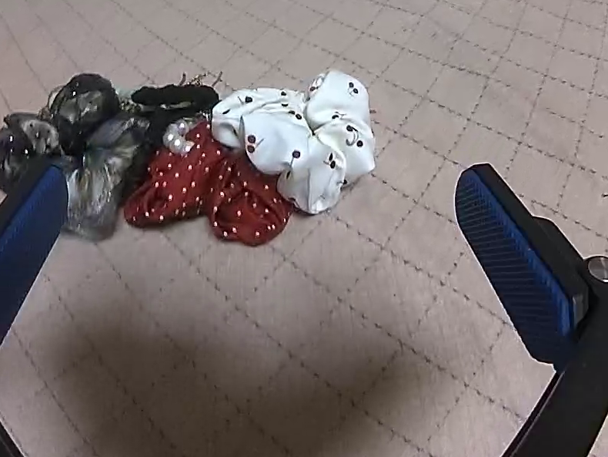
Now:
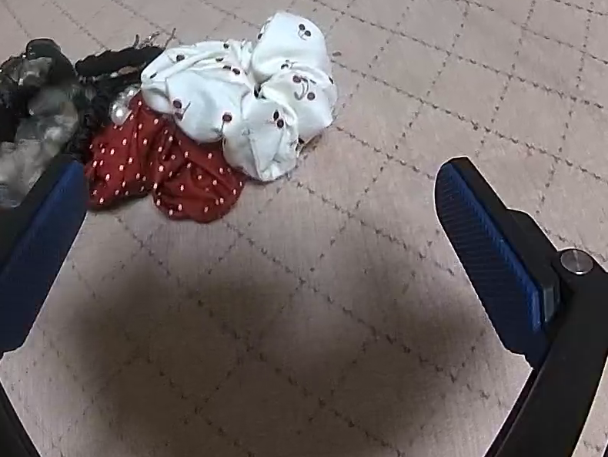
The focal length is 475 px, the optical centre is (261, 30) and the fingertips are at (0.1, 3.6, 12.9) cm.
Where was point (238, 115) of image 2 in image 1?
[305, 153]
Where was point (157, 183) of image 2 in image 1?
[216, 206]
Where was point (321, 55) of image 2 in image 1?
[365, 111]
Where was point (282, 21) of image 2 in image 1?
[334, 78]
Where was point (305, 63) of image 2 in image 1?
[353, 116]
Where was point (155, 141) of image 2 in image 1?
[216, 170]
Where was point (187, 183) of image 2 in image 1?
[243, 209]
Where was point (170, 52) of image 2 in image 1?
[239, 94]
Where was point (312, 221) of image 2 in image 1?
[348, 250]
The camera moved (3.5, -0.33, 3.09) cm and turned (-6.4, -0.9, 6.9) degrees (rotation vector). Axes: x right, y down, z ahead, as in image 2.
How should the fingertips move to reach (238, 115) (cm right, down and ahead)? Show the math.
Match in image 1: (305, 153)
Lens distortion: small
With the camera's turn undone = (305, 153) rotated by (6.4, 0.9, -6.9) degrees = (323, 92)
Parallax in x = 323 - 238 = 85 px
Pixels from centre = 323 - 261 = 62 px
Depth = (focal length * move right - pixels from centre * move ahead) / parallax = (475 * 3.5 - 62 * 3.09) / 85 = (1662.5 - 191.58) / 85 = 1470.92 / 85 = 17.3 cm
Right of the camera = (x - centre x) * depth / focal length = (238 - 261) * 17.3 / 475 = -0.8 cm
Down from the camera = (y - centre y) * depth / focal length = (115 - 30) * 17.3 / 475 = 3.1 cm
From the fingertips = (right, down, depth) - fingertips = (-0.8, 3.1, 17.3) - (0.1, 3.6, 12.9) = (-0.9, -0.5, 4.4) cm
If I closed now, would that point be between the fingertips? no
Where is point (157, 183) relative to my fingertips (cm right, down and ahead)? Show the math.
Match in image 1: (216, 206)
Lens distortion: small
With the camera's turn undone = (216, 206) rotated by (6.4, 0.9, -6.9) degrees = (243, 151)
Parallax in x = 243 - 157 = 86 px
Pixels from centre = 243 - 261 = -18 px
Depth = (focal length * move right - pixels from centre * move ahead) / parallax = (475 * 3.5 - (-18) * 3.09) / 86 = (1662.5 - (-55.62)) / 86 = 1718.12 / 86 = 20.0 cm
Right of the camera ~ -4.6 cm
Down from the camera ~ 6.8 cm
From the fingertips = (right, down, depth) - fingertips = (-4.6, 6.8, 20.0) - (0.1, 3.6, 12.9) = (-4.7, 3.2, 7.1) cm
If I closed now, would that point be between the fingertips? no
